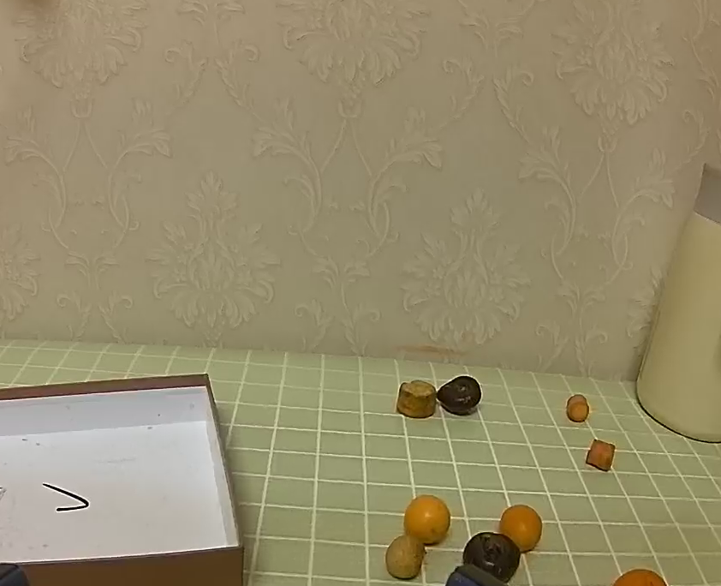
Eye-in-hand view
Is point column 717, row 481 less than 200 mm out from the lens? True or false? false
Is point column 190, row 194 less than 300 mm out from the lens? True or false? false
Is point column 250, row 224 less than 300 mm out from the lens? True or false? false
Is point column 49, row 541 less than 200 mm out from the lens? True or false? false
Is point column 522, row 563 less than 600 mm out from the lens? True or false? true
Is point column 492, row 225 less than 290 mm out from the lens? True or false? false
